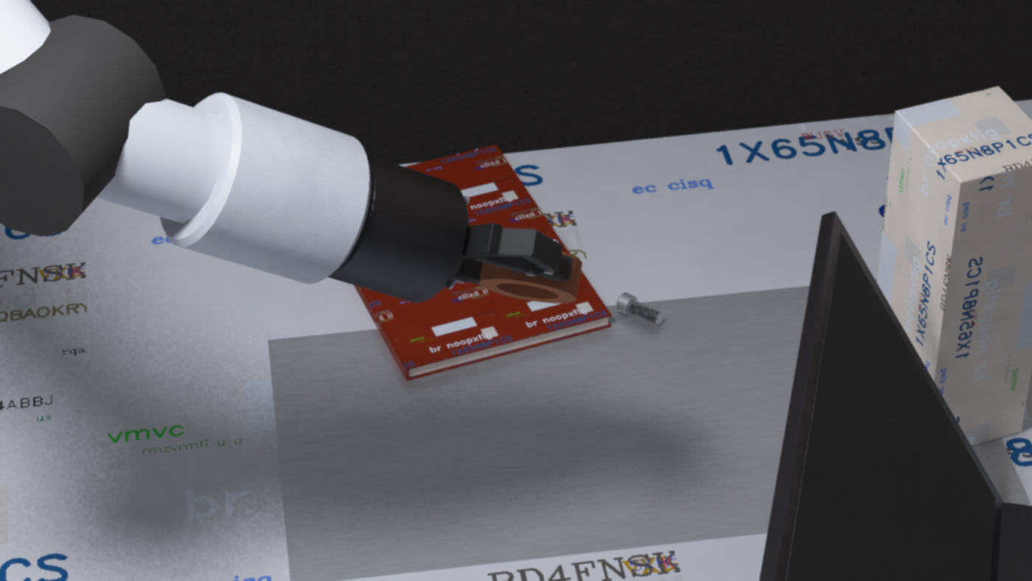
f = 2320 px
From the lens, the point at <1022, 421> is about 1.34 m away.
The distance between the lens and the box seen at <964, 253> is 1.24 m.
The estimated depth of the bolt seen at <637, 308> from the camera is 1.43 m.
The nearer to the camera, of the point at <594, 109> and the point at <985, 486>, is the point at <985, 486>.
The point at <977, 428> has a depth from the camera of 1.33 m.
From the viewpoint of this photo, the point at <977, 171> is 1.22 m away.
